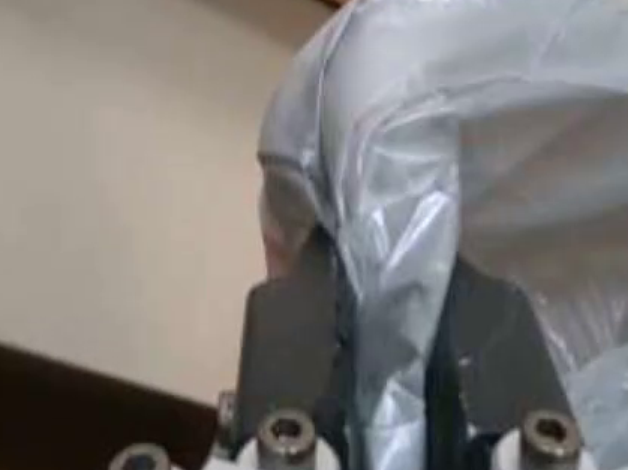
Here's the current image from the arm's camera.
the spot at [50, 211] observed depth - 28.1 cm
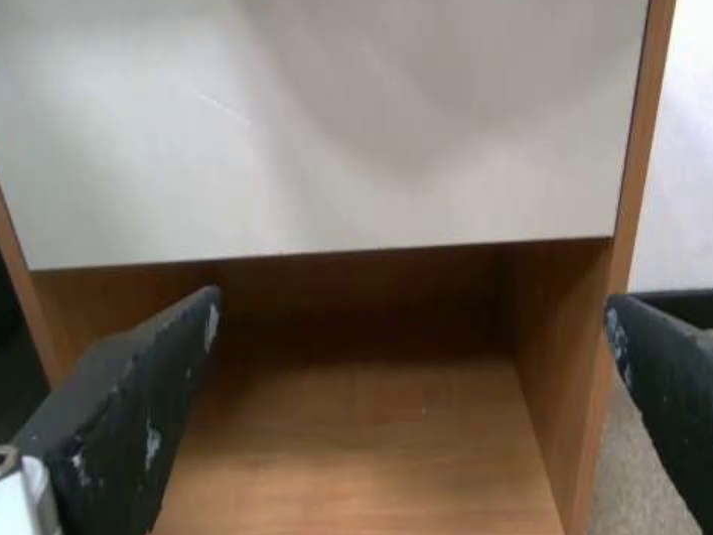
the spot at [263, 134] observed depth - 27.0 cm
